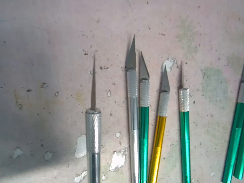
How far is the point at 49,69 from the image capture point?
10.5 cm

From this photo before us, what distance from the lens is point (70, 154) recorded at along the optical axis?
0.370 ft

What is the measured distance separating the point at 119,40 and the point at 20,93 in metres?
0.09

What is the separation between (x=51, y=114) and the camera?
0.11 m

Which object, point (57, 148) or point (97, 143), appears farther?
point (57, 148)

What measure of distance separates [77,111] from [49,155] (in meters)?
0.04

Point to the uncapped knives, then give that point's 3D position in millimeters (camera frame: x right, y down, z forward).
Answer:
(158, 140), at (33, 44, 143)

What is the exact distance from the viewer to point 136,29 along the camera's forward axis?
13.3 centimetres

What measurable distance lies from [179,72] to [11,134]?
0.498 feet

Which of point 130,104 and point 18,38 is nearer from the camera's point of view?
point 18,38

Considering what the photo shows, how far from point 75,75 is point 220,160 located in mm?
190

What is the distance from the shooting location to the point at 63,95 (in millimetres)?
109

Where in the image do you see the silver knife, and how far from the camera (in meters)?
(93, 136), 0.079 meters

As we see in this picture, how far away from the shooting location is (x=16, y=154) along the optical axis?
95 mm

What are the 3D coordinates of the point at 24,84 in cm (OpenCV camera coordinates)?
(-6.9, -0.5, 9.7)

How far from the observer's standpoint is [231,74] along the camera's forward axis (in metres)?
0.18

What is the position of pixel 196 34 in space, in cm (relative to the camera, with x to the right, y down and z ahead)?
(6.5, -4.6, 16.0)

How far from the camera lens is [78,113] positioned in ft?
0.38

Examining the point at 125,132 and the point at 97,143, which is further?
the point at 125,132
